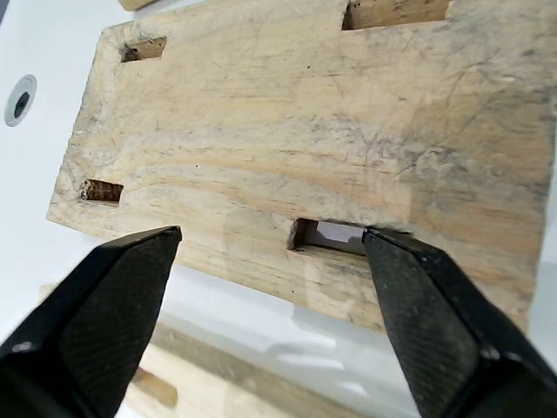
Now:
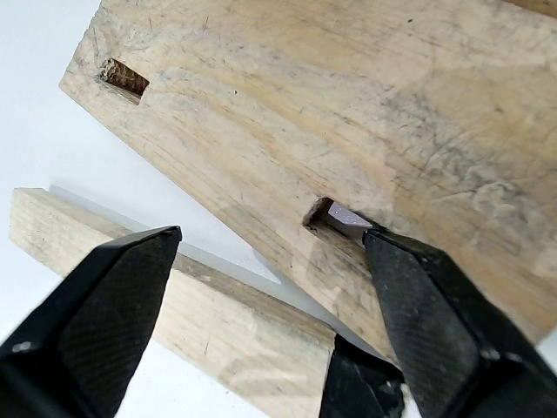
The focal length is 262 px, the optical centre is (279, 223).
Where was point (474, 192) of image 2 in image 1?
moved
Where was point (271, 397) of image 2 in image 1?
out of view
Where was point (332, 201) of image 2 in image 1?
moved
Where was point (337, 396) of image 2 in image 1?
out of view
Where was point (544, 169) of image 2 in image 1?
moved
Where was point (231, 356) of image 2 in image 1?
out of view
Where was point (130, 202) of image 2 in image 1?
hidden
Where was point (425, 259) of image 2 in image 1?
on the gripper
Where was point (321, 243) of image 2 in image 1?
moved
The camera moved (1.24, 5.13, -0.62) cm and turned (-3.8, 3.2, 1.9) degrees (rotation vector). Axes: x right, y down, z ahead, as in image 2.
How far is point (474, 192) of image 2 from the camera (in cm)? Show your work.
Same point in image 1: it moved, so can't triangulate
Estimated depth ≈ 8.3 cm
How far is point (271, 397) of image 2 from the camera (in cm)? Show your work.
Same point in image 1: out of view, so can't triangulate
Estimated depth ≈ 10.4 cm
